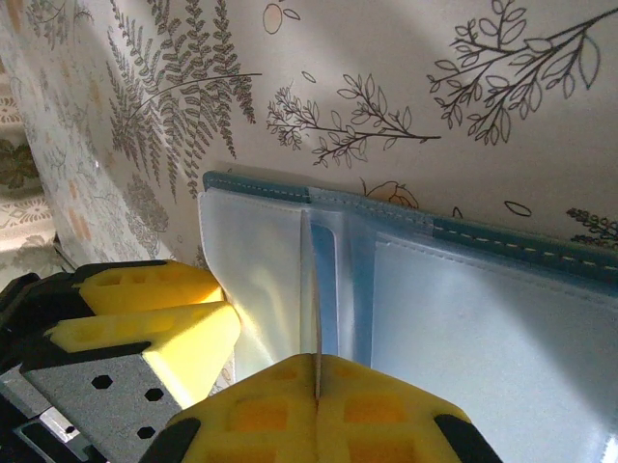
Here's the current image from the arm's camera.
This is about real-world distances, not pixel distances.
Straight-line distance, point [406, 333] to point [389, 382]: three centimetres.
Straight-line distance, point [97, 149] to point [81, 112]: three centimetres.
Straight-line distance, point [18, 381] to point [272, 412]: ten centimetres.
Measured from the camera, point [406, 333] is ten centimetres away.
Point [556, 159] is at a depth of seven centimetres.
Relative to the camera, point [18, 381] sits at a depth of twelve centimetres.
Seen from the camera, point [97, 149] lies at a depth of twenty-seven centimetres.
